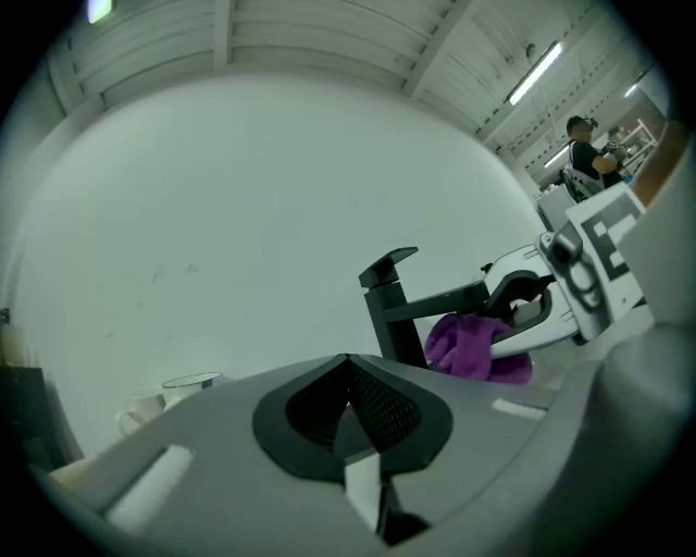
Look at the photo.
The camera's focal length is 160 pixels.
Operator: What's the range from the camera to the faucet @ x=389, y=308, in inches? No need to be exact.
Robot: around 8 inches
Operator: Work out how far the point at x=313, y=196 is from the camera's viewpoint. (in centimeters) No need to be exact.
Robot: around 31 centimeters
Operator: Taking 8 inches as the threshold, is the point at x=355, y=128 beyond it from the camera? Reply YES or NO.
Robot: YES
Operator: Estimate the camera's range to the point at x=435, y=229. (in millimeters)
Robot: around 383 millimeters
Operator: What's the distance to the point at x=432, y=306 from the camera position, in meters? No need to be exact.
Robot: around 0.14 meters
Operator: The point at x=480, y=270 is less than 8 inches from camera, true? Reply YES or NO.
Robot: NO
